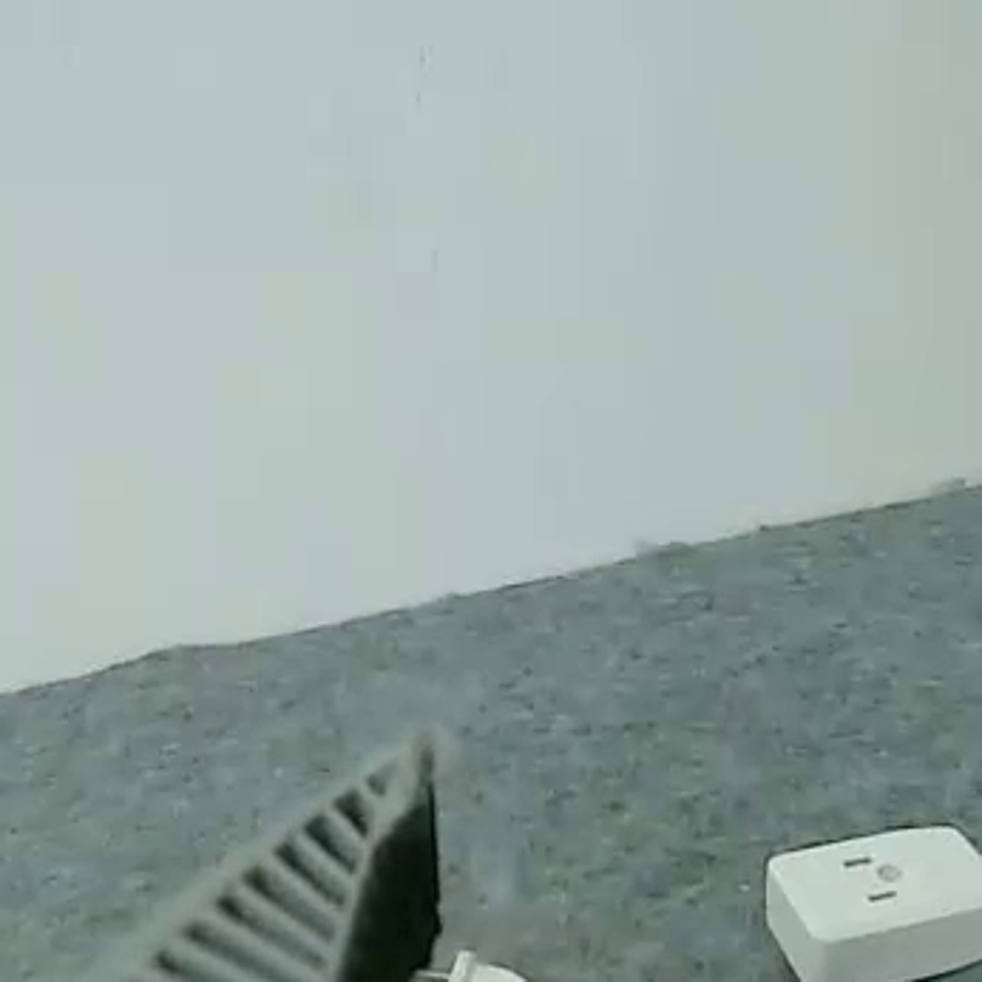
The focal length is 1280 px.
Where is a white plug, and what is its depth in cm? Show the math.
Position in the image: (878, 912)
Edge pixels: (882, 836), (911, 980)
Size in the image = √((911 − 882)² + (980 − 836)²) = 147 px
Real size ≈ 3.2 cm
Distance from the camera = focal length × real size ÷ size in the image = 1280 × 3.2 ÷ 147 = 27.9 cm
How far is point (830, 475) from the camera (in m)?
0.500
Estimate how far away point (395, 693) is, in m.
0.434
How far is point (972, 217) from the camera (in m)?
0.464
